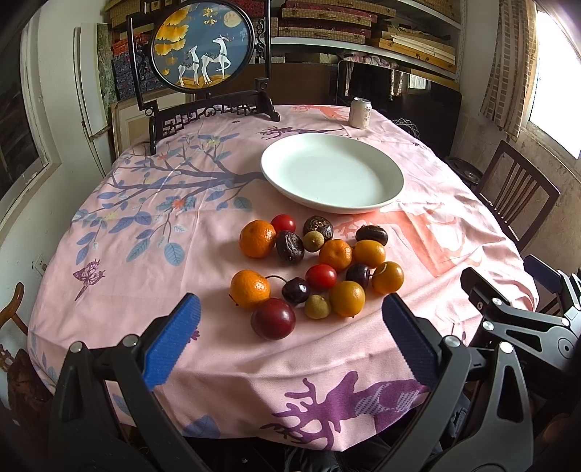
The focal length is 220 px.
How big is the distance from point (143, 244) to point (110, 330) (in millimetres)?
135

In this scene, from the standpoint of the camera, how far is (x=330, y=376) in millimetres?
156

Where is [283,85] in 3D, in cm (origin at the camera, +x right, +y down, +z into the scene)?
(-3.9, -85.0, 111.4)

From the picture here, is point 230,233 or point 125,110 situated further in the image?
point 125,110

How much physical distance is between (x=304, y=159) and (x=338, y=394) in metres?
0.391

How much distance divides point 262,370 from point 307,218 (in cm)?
21.6

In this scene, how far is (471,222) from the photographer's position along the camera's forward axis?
0.315 metres

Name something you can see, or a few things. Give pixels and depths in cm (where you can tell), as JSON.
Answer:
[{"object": "white plate", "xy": [393, 181], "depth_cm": 36.2}, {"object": "table", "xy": [120, 291], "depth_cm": 21.3}, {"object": "dark red plum", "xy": [272, 318], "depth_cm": 18.0}, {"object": "framed deer screen", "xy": [203, 43]}]

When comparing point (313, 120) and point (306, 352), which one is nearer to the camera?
point (306, 352)

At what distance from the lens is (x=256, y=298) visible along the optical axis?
0.656 ft

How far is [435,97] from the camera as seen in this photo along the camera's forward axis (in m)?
1.068

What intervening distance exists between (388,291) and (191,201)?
1.030ft

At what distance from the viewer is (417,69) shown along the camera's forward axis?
106.6cm

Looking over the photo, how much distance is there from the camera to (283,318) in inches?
7.15

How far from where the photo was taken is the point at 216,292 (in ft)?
0.754

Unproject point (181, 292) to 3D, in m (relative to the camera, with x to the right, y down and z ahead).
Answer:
(-0.124, 0.071, 0.224)

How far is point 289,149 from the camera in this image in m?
0.427

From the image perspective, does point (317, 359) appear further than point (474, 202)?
No
